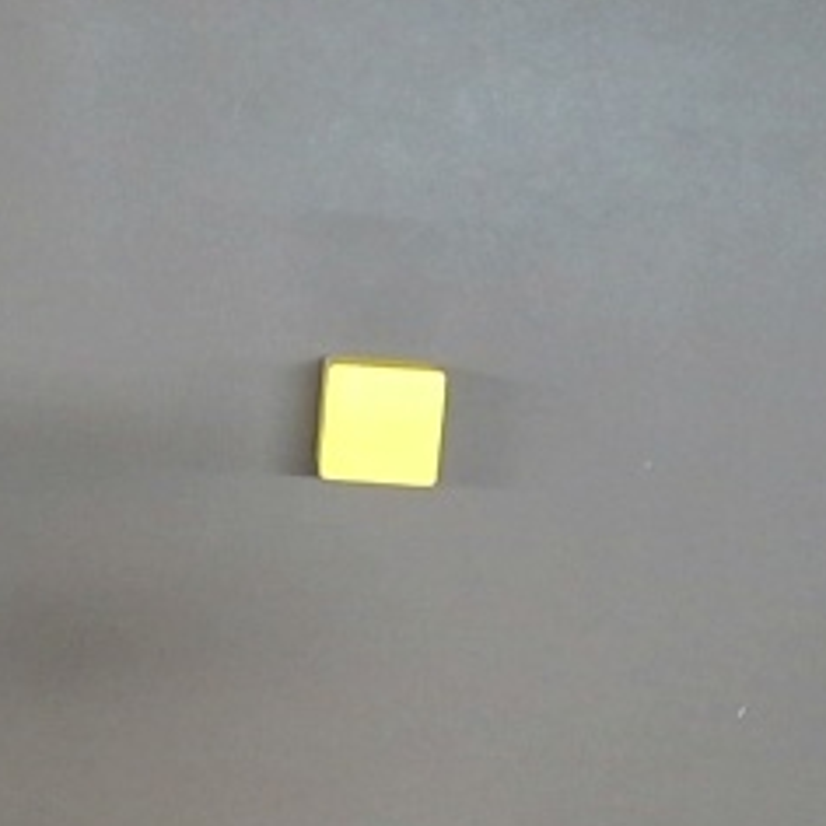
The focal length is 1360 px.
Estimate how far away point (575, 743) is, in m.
0.641
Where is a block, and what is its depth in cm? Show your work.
Location: (376, 421)
Endpoints: (377, 486), (385, 360)
Size in the image = √((385 - 377)² + (486 - 360)²) = 126 px
Real size ≈ 5.3 cm
Depth = focal length × real size / size in the image = 1360 × 5.3 / 126 = 57.2 cm
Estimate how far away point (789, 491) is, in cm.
61.6
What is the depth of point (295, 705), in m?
0.640
